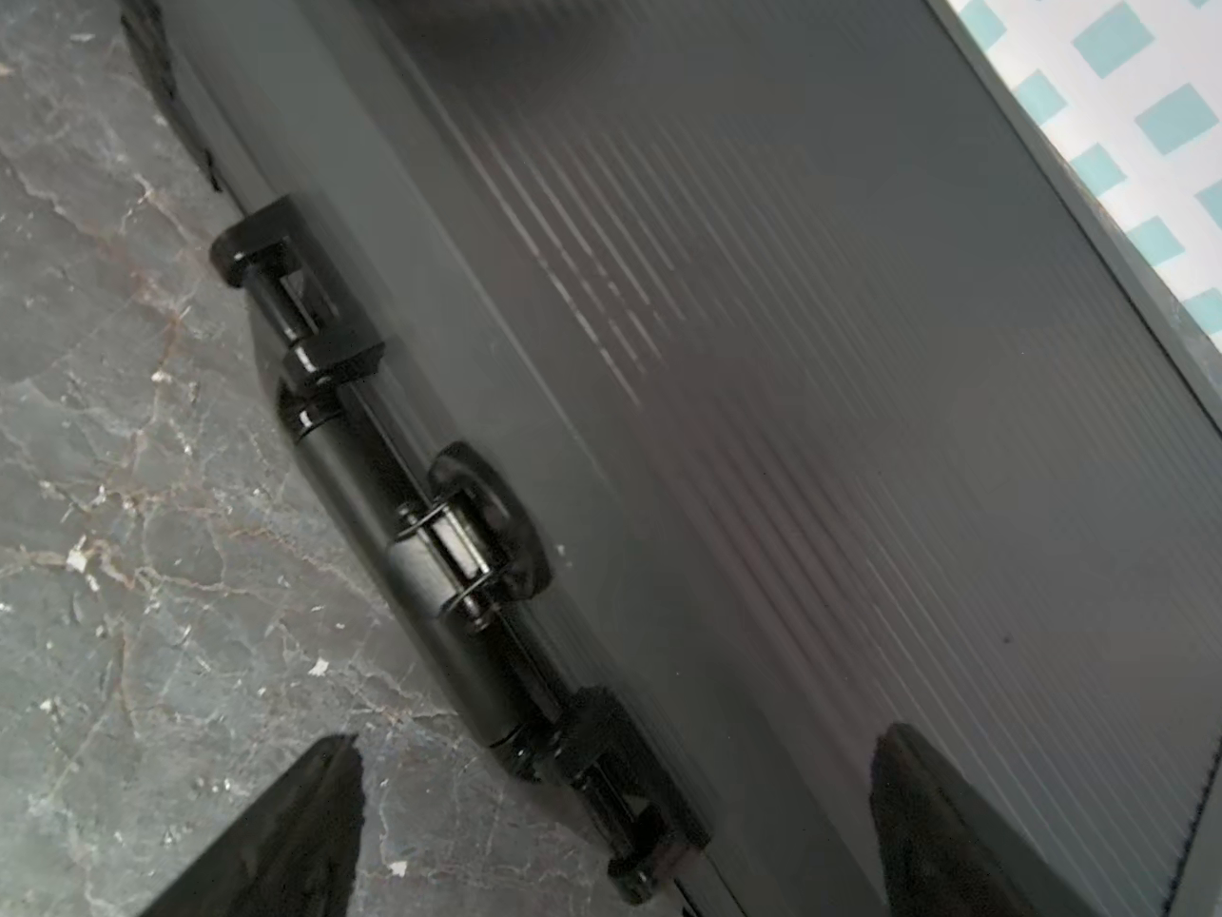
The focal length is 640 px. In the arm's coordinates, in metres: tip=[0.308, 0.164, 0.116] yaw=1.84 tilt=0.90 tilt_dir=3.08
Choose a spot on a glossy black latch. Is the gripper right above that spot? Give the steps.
Glossy black latch: pixel (448, 542)
Going straight down, the gripper lands at: (521, 757)
Gap right in the image ≈ -0.023 m
Gap up in the image ≈ 0.037 m
Image right, in the arm's axes = (cos(yaw), sin(yaw)) = (cos(1.84), sin(1.84)) = (-0.266, 0.964)
Image up, in the arm's axes = (-sin(yaw), cos(yaw)) = (-0.964, -0.266)
Move = gap right × image right + gap up × image up = -0.023 × (-0.266, 0.964) + 0.037 × (-0.964, -0.266) = (-0.030, -0.032) m
Target = tip + move = (0.308, 0.164) + (-0.030, -0.032) = (0.278, 0.132) m
Length of the move = √((-0.030)² + (-0.032)²) = 0.044 m
Lined up (within 0.02 m)? 0.044 ≥ 0.02, so no
